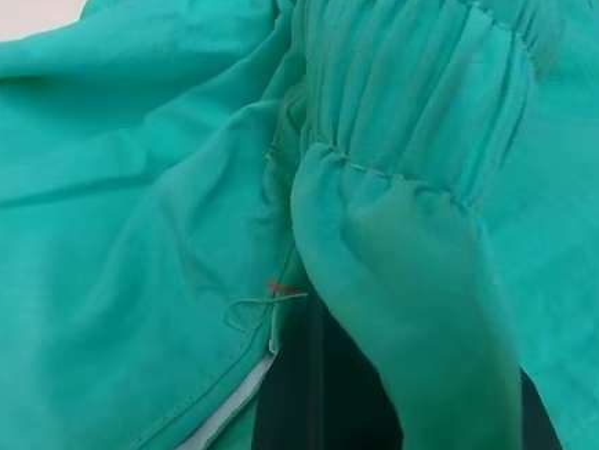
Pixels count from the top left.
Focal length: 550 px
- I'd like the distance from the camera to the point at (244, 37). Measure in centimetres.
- Its depth is about 11.8 centimetres.
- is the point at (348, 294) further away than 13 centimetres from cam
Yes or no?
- No
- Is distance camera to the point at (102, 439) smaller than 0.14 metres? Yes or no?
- Yes
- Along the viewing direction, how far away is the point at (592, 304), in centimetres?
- The depth is 9.2 centimetres.
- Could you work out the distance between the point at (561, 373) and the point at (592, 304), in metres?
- Best guess: 0.014 metres.
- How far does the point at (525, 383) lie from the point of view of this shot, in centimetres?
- Roughly 6.3 centimetres from the viewpoint.
